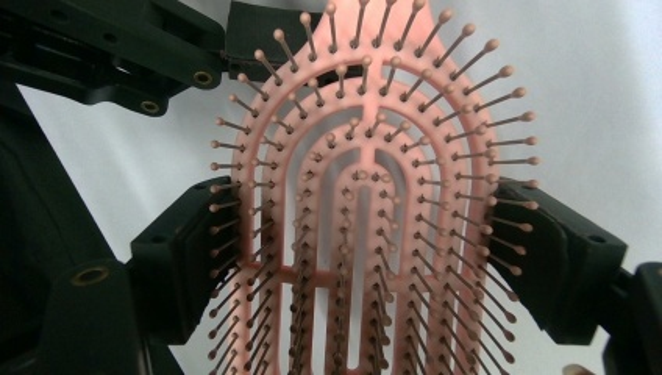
The spot at <128, 321> — depth, in mm? No need to be exact. Format: JSON
Answer:
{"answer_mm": 51}
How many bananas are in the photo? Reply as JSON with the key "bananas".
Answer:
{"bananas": 0}
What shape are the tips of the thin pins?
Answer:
The tips are small and round, like little balls.
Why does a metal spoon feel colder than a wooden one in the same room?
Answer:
Metal conducts heat away from your hand faster than wood does.
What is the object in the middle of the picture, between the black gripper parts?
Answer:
A pink hairbrush
